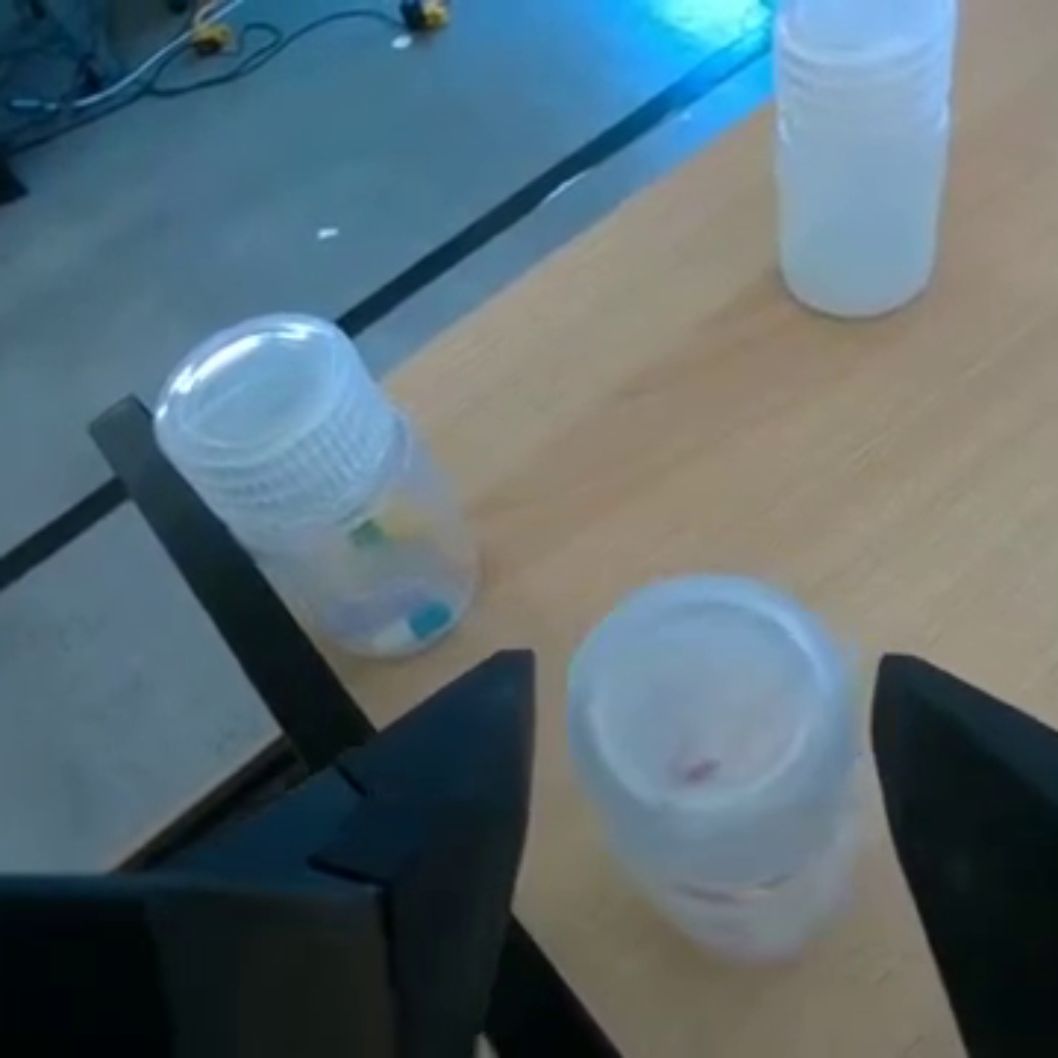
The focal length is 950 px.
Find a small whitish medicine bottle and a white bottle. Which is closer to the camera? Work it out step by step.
Small whitish medicine bottle: pixel (298, 454), depth ≈ 13.9 cm
White bottle: pixel (859, 48), depth ≈ 16.3 cm
Comparison: 13.9 < 16.3
Closer: small whitish medicine bottle
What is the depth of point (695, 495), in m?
0.19
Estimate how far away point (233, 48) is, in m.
2.37
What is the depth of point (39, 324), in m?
1.90
